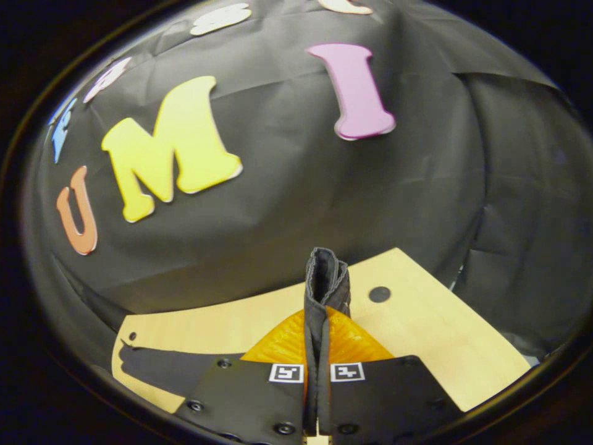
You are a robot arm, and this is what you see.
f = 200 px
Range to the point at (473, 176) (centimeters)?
44.7 centimeters
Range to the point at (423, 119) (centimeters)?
38.5 centimeters
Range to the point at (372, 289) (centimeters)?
43.0 centimeters
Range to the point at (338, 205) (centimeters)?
46.0 centimeters
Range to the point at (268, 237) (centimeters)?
45.5 centimeters
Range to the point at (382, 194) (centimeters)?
47.4 centimeters
